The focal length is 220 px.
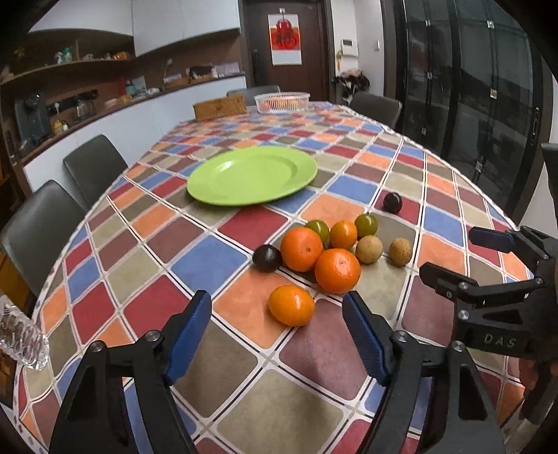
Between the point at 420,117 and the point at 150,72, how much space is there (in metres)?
2.612

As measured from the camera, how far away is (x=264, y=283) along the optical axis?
199 mm

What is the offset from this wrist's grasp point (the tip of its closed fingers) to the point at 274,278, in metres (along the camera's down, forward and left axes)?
(0.004, 0.073, 0.002)

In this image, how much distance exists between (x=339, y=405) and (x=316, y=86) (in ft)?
8.851

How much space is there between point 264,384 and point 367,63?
2522 mm

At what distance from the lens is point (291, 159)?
378mm

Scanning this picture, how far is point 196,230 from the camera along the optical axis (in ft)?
0.874

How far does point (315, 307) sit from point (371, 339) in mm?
102

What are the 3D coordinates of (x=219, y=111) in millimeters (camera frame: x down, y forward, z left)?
(-600, 867, 274)

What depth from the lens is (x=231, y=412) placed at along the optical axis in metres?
0.113

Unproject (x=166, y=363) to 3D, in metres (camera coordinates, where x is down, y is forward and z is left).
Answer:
(0.046, 0.061, 0.040)

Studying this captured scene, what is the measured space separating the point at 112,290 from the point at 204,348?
149 millimetres

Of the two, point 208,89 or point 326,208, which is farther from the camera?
point 208,89

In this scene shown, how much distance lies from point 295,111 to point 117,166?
0.958m

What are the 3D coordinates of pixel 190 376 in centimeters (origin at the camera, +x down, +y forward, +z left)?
(11.0, 13.3, 6.8)

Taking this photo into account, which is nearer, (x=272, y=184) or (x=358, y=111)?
(x=272, y=184)

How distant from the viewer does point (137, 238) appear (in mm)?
265

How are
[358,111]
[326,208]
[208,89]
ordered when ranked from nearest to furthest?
[326,208] → [358,111] → [208,89]

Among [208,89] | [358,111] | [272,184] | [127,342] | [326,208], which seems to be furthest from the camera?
[208,89]

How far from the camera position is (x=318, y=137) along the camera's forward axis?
51.7 cm

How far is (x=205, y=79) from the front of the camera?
152.4 centimetres

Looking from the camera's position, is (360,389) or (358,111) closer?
(360,389)

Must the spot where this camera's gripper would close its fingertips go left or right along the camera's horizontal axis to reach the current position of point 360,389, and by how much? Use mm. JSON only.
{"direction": "right", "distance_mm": 61}

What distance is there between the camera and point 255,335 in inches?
6.36

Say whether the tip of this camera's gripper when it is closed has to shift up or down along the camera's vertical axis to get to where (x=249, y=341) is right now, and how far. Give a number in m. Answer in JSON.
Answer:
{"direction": "down", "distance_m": 0.049}

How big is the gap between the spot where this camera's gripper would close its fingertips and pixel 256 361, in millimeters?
63

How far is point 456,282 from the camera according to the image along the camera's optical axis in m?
0.101
